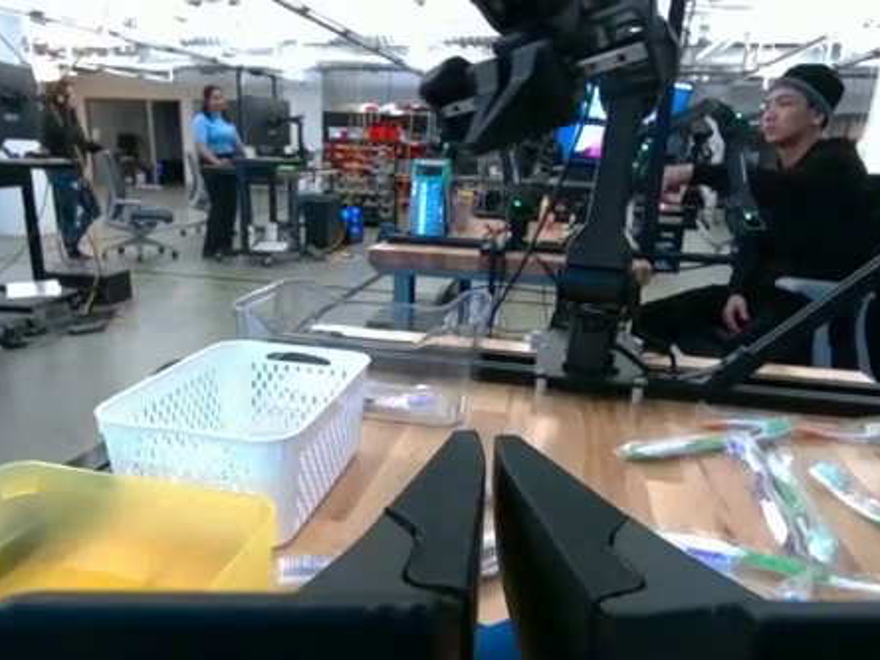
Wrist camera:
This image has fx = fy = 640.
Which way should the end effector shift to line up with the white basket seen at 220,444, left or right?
Left
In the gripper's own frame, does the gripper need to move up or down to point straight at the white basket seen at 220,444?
Down
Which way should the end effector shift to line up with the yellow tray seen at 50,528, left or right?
Left
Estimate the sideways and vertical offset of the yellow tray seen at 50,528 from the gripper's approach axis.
Left 25.8cm, down 18.7cm
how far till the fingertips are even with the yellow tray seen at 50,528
25.5cm
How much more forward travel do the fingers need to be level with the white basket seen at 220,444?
28.0cm
